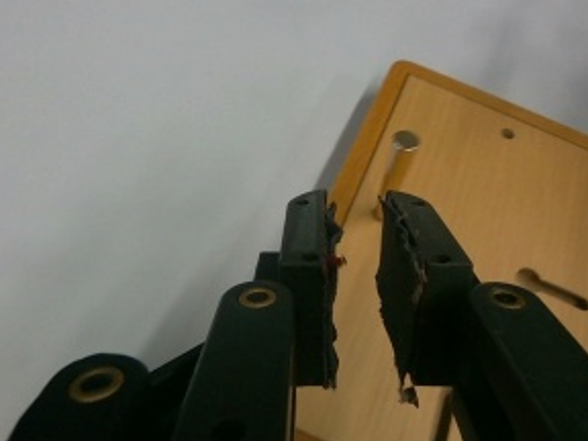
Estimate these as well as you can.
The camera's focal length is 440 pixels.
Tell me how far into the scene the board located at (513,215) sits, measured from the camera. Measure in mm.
about 168 mm
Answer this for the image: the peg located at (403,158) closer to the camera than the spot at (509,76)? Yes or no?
yes
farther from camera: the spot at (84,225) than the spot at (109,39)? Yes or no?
no
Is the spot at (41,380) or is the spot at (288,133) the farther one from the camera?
the spot at (288,133)
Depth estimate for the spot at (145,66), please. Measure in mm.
about 210 mm
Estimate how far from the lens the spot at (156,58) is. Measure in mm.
about 214 mm
